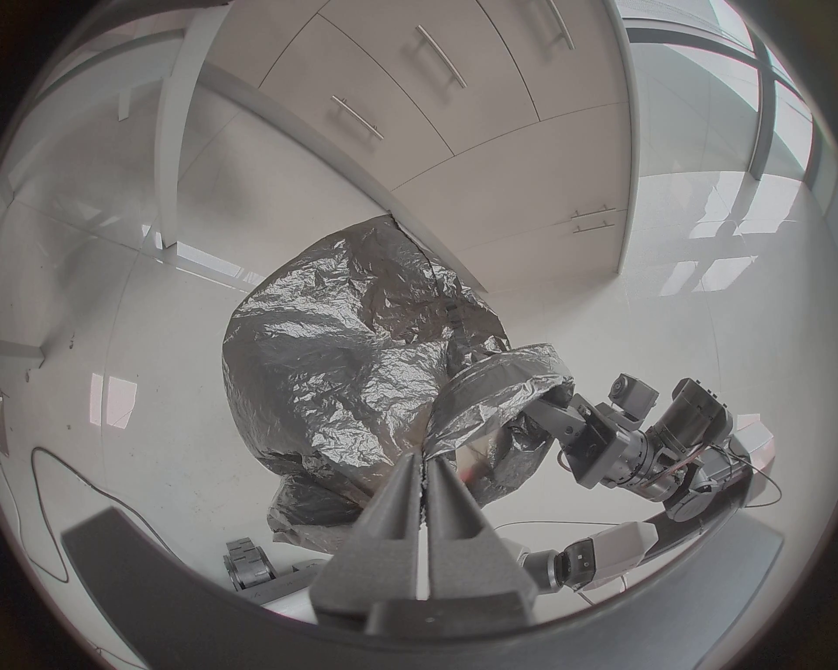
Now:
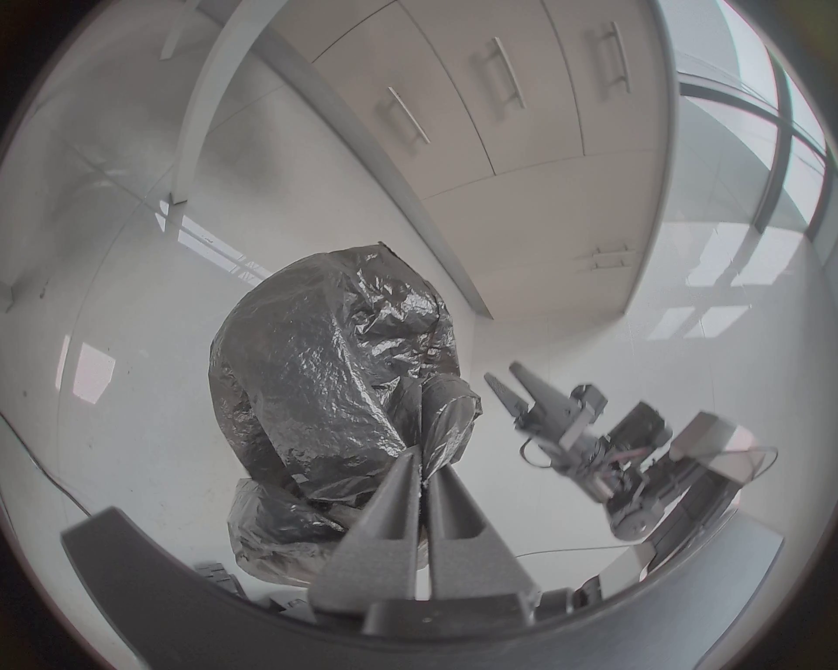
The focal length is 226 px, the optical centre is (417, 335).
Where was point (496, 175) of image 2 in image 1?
[456, 156]
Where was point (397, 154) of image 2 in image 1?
[358, 153]
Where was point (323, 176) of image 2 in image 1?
[293, 188]
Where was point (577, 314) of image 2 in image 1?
[571, 278]
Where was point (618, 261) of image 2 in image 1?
[601, 221]
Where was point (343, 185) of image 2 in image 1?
[314, 192]
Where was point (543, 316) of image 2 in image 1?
[537, 284]
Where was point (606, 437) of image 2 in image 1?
moved
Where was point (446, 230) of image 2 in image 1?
[422, 215]
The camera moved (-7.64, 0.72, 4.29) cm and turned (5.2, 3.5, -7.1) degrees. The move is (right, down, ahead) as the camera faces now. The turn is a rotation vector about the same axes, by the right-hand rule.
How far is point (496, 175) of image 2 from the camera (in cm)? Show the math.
In image 1: (456, 156)
Lens distortion: too large to triangulate
Estimated depth ≈ 47.7 cm
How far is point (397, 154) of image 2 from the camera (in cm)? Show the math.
In image 1: (358, 153)
Lens distortion: too large to triangulate
Estimated depth ≈ 47.2 cm
